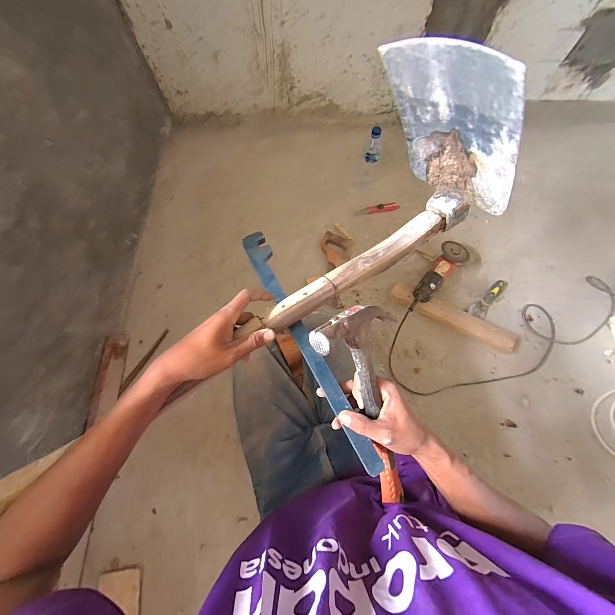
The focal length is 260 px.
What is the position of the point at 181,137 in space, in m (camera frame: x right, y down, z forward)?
(-0.538, -0.726, 1.125)

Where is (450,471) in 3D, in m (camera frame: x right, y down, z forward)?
(0.181, 0.207, 0.332)

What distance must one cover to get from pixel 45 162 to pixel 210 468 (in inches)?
34.74

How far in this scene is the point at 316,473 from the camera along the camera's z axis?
47.9cm

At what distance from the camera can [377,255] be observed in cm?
40.3

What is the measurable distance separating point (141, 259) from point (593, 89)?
1877 mm

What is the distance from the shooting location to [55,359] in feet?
2.156

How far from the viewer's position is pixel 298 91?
1073 mm

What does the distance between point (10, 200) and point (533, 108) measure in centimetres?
164.6

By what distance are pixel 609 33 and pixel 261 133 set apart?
50.50 inches

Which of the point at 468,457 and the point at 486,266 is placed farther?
the point at 486,266

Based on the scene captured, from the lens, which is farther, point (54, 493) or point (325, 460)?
point (325, 460)

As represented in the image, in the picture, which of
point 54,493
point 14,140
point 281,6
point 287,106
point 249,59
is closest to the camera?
point 54,493

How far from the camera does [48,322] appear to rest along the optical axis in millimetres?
639

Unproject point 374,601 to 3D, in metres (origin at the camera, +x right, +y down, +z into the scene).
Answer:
(0.059, 0.258, 0.231)

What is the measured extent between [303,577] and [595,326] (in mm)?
1171

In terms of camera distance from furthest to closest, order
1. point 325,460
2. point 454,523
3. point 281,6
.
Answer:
point 281,6, point 325,460, point 454,523

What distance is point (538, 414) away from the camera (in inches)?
31.53

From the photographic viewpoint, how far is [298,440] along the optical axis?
0.514m

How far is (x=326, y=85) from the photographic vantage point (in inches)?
41.78

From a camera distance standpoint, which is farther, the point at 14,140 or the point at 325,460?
the point at 14,140

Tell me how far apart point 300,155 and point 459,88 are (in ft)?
3.319

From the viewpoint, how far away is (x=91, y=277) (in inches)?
29.75
